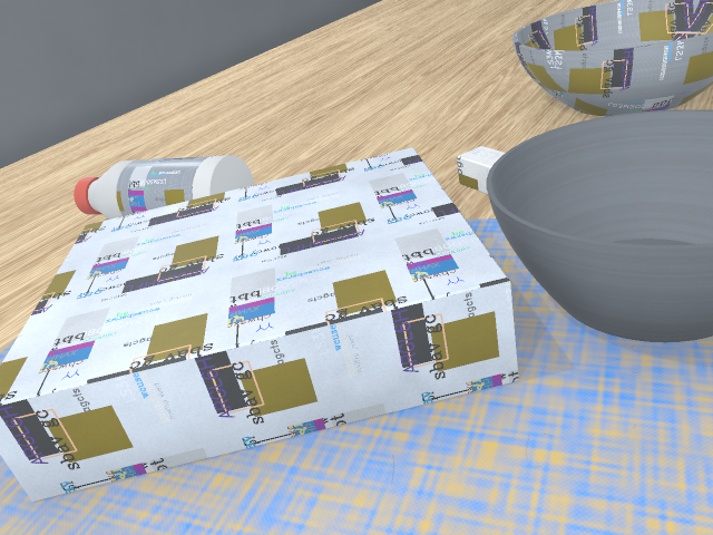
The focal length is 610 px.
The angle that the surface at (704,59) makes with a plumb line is 24 degrees.
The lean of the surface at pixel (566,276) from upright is 22 degrees.
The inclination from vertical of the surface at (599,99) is 43 degrees.
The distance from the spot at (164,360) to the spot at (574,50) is 37.2 cm.
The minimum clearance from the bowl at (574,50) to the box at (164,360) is 16.4 cm.
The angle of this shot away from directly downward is 61 degrees.
